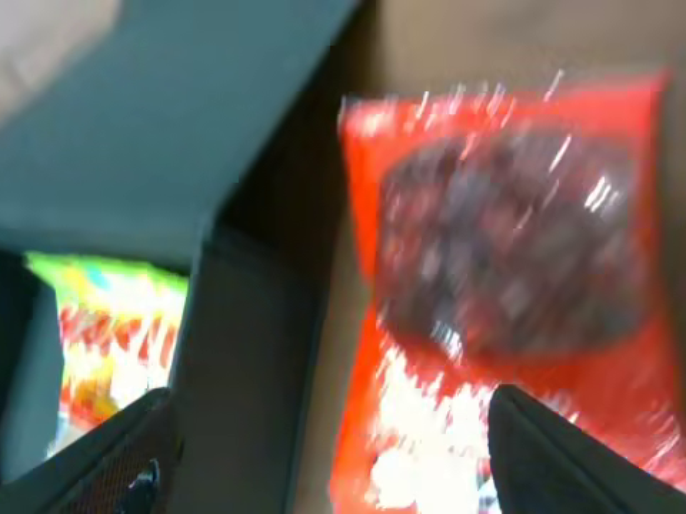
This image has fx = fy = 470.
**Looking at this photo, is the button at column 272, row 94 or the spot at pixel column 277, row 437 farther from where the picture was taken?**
I can't tell, because I don't see any button.

